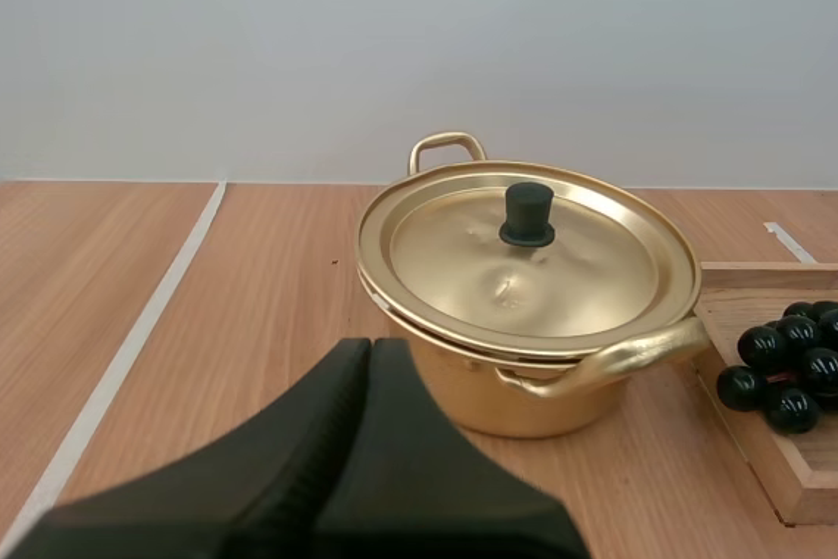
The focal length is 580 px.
What's the overall length of the black knob at 528,228? I need it in cm. -> 3.1
will need to grip the black knob at 528,228, how wide is it
I need it in cm. -> 2.0
please estimate depth for the black knob at 528,228
I need it in cm. -> 27.8
